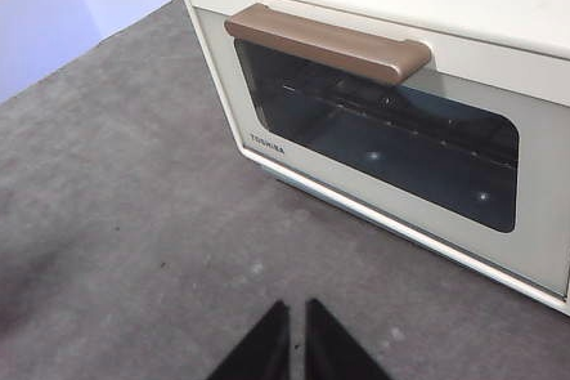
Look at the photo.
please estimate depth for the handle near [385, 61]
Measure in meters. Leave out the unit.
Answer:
0.281
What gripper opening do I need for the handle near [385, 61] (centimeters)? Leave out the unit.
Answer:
2.1
